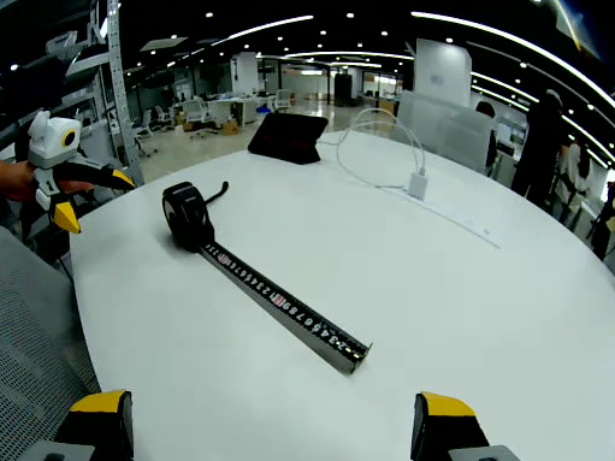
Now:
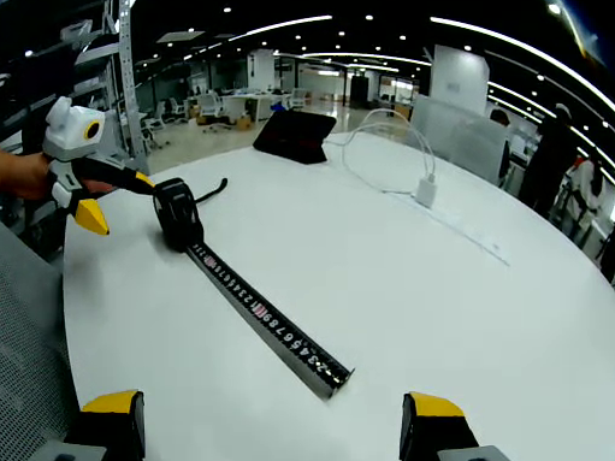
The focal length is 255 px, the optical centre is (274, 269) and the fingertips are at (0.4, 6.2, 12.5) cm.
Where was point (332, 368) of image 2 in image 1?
[351, 345]
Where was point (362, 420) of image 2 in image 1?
[382, 391]
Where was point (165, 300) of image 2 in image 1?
[184, 297]
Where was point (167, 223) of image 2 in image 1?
[178, 225]
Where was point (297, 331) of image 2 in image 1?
[316, 316]
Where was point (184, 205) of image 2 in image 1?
[196, 207]
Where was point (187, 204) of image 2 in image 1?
[198, 206]
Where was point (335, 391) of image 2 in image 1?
[356, 365]
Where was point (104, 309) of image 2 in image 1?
[119, 311]
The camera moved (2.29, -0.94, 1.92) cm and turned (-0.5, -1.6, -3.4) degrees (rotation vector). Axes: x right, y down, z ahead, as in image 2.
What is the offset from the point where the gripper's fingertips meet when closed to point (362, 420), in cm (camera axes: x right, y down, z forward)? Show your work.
Same point in image 1: (382, 391)
Lens distortion: too large to triangulate
Depth: about 16.2 cm
Right of the camera: about 6.8 cm
Down from the camera: about 11.6 cm
From the fingertips = (right, down, depth) - fingertips = (6.8, 11.6, 16.2) - (0.4, 6.2, 12.5) = (6.4, 5.4, 3.7) cm
If I closed now, would that point be between the fingertips? no
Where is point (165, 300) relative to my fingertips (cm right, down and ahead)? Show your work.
Same point in image 1: (184, 297)
Lens distortion: too large to triangulate
Depth: about 25.8 cm
Right of the camera: about -11.8 cm
Down from the camera: about 3.4 cm
From the fingertips = (right, down, depth) - fingertips = (-11.8, 3.4, 25.8) - (0.4, 6.2, 12.5) = (-12.2, -2.8, 13.3) cm
If I closed now, would that point be between the fingertips? no
